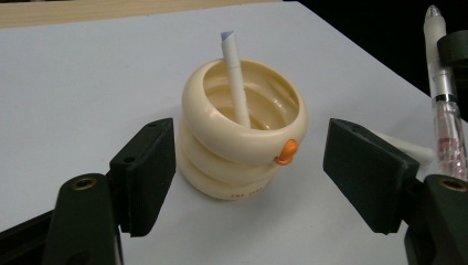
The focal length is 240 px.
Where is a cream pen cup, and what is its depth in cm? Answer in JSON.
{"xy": [233, 156], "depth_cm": 16.6}
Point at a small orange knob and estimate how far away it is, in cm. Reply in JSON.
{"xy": [283, 159], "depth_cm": 17.2}
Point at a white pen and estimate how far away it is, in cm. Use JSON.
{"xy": [447, 119], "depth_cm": 13.4}
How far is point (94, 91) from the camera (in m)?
0.269
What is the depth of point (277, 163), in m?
0.190
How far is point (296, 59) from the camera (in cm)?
42.5
